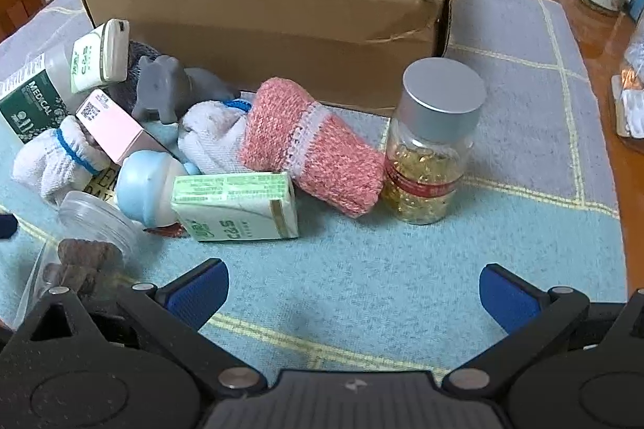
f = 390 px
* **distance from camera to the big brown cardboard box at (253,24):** 23.7 cm.
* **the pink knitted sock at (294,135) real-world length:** 7.9 cm.
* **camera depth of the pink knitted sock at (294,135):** 19.8 cm.
